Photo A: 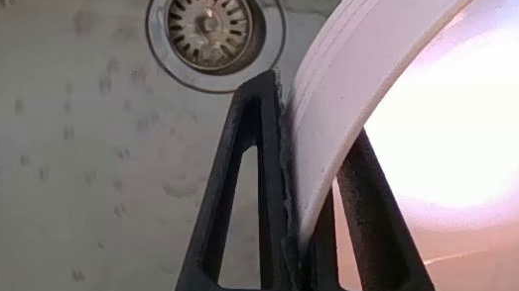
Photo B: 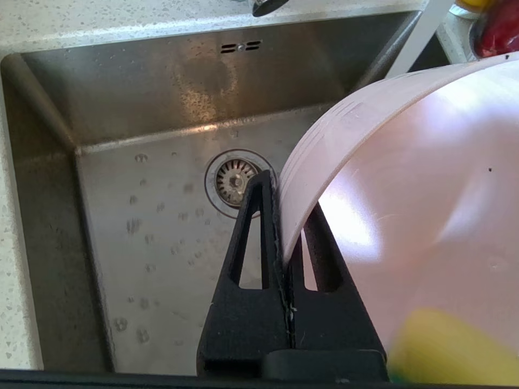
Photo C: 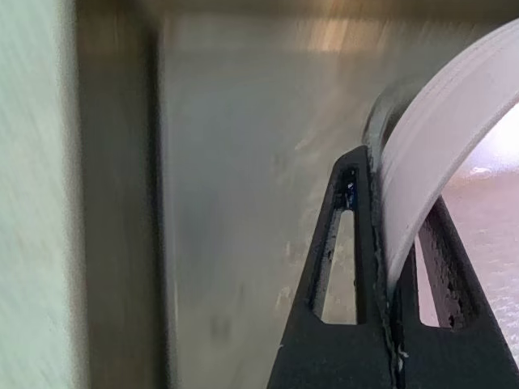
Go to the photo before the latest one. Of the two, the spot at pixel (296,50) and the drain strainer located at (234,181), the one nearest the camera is the spot at pixel (296,50).
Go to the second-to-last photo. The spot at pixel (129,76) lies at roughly 41.0 centimeters from the camera.
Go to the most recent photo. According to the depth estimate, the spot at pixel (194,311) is 45.7 centimeters from the camera.
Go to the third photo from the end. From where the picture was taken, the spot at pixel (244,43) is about 53.8 centimeters away.
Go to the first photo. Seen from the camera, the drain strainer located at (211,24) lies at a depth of 53.6 centimeters.
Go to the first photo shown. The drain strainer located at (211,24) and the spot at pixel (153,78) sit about 6.8 centimeters from each other.
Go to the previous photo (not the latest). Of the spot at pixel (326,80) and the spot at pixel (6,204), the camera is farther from the spot at pixel (326,80).
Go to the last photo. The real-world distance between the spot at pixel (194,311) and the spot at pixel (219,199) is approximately 9.7 centimeters.
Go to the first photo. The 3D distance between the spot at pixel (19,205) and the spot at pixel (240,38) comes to 22.4 centimeters.
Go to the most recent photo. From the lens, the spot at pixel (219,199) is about 46.0 centimeters away.
